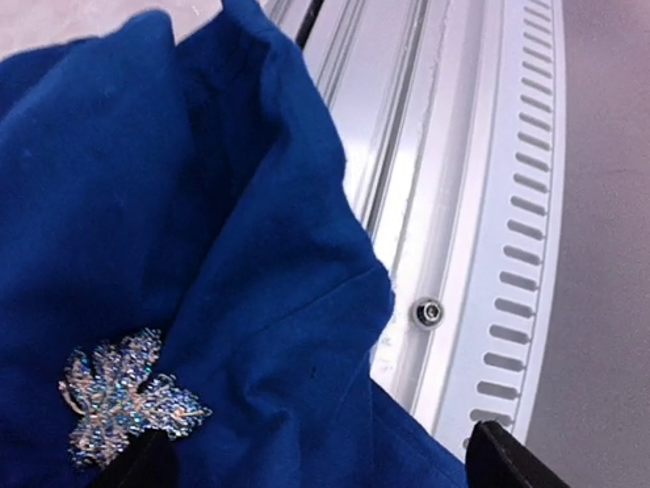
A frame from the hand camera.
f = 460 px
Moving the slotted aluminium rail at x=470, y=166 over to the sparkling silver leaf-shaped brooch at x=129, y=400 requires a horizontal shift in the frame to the left.
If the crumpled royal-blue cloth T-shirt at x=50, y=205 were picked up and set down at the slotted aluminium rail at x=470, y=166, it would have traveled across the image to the right.
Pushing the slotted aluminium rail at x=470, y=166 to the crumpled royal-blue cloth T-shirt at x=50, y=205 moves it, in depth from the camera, closer
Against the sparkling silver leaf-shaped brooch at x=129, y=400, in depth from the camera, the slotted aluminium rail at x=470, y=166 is farther.
